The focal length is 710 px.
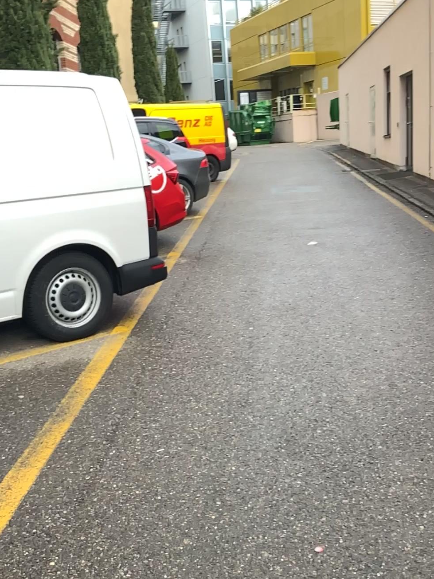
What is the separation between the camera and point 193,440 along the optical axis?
3.49 metres

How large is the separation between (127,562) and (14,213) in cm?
291

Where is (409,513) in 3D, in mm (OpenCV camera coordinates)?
(759, 880, 2730)

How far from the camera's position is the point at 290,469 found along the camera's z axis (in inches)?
123

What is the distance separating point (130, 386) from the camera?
4236mm

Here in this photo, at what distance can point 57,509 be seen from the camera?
2.88 m

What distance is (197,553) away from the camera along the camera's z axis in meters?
2.55

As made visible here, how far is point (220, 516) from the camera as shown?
2.78m

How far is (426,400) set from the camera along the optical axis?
12.5 feet

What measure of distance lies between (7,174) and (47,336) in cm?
114

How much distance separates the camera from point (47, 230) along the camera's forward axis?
498 centimetres

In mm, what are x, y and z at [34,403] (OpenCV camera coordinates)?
(-1041, 651, 4047)

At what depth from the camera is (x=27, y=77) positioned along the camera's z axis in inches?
195

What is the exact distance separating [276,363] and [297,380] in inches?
12.6

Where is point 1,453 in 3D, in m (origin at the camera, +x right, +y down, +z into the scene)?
(-1.05, 0.80, 3.44)
